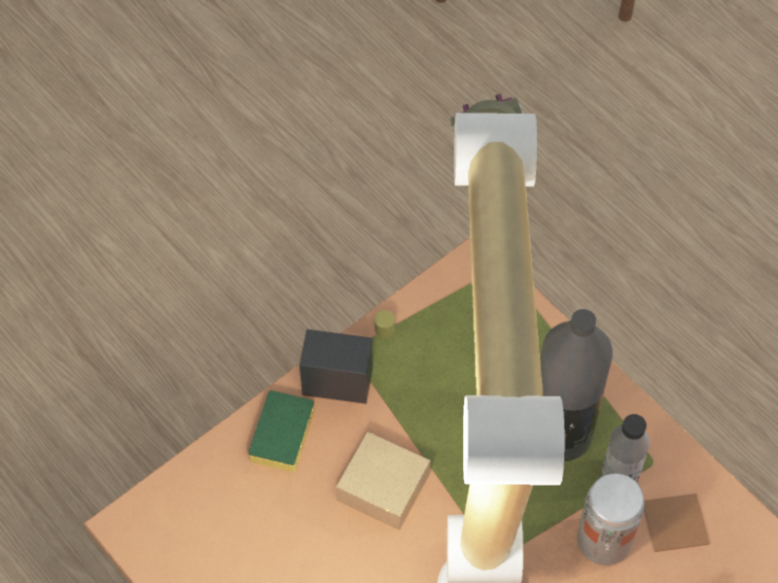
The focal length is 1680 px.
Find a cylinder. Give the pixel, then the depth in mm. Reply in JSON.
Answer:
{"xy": [384, 324], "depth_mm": 2338}

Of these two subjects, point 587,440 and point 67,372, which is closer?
point 587,440

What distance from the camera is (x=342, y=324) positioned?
3.075 m

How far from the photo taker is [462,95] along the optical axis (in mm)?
3340

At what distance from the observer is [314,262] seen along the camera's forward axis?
3141mm

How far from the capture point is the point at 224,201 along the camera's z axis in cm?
321.1

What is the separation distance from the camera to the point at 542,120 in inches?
130.26

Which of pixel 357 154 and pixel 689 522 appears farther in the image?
pixel 357 154

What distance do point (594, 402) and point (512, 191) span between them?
1.470 ft

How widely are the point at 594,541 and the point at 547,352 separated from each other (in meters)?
0.258

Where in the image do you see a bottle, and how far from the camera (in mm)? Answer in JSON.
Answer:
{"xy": [627, 448], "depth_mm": 2132}

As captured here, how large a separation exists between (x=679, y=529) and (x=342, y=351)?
503 millimetres

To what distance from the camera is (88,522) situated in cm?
221.8

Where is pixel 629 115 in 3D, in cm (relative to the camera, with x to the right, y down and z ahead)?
(47.6, -34.9, 331.6)

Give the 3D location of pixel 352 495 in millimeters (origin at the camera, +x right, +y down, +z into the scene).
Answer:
(-48, 266, 2190)

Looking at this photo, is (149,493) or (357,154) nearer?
(149,493)

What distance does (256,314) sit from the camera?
3.085m

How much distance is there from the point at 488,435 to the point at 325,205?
1.726m

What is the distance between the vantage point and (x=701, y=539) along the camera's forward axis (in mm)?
2204
